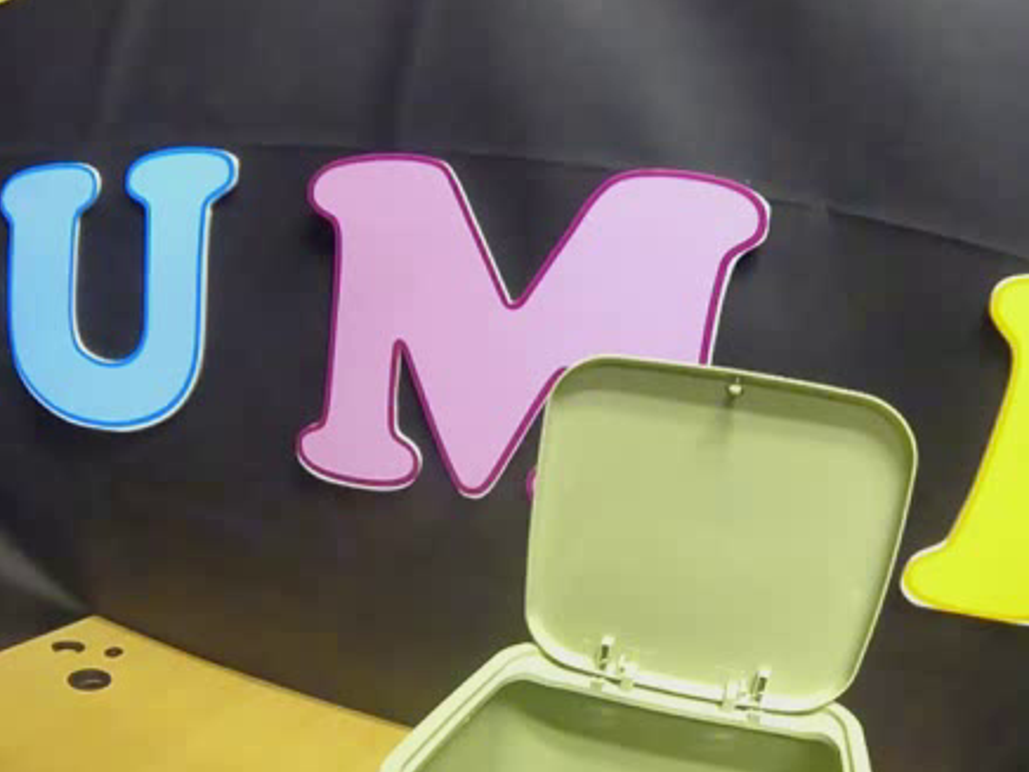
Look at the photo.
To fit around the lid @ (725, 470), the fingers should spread 18.9 cm.
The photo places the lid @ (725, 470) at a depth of 36.5 cm.
